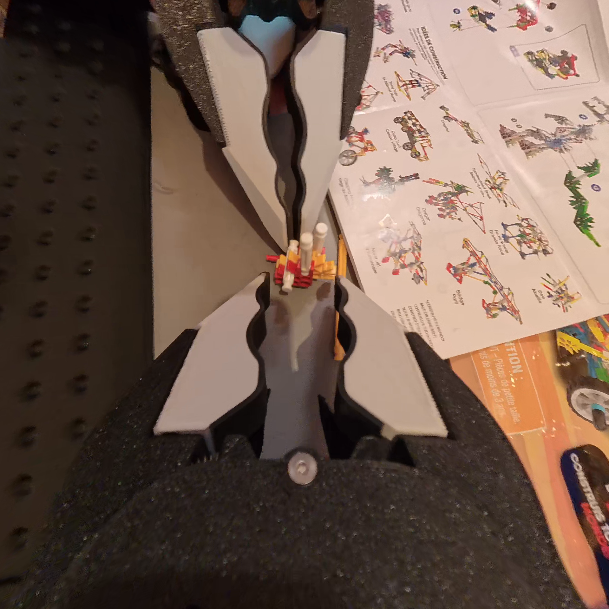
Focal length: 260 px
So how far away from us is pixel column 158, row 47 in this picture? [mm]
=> 216 millimeters
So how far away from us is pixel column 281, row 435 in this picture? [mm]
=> 149 millimeters
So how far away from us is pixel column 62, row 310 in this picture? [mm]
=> 143 millimeters
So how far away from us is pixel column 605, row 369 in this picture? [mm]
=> 163 millimeters
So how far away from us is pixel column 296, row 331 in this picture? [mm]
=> 165 millimeters
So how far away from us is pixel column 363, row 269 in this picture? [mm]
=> 164 millimeters
